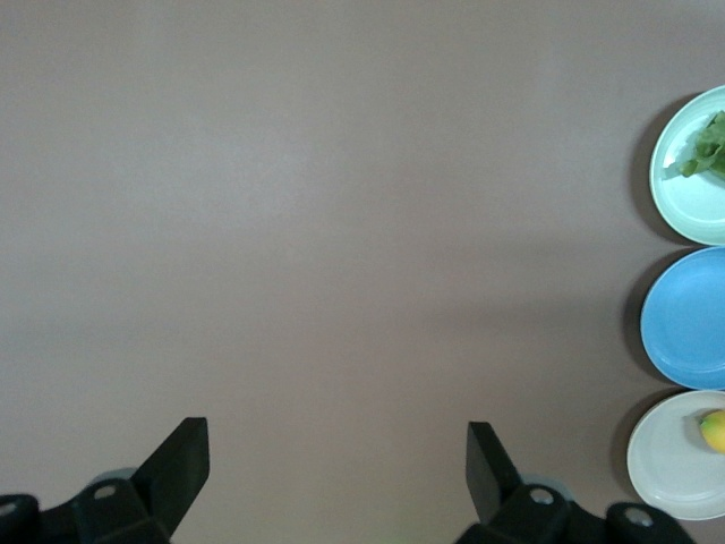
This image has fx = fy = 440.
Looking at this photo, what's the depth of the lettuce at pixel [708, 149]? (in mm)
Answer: 536
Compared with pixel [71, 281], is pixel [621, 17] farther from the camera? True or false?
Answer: false
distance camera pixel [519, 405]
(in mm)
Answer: 631
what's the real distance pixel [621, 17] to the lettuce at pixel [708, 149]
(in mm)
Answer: 196
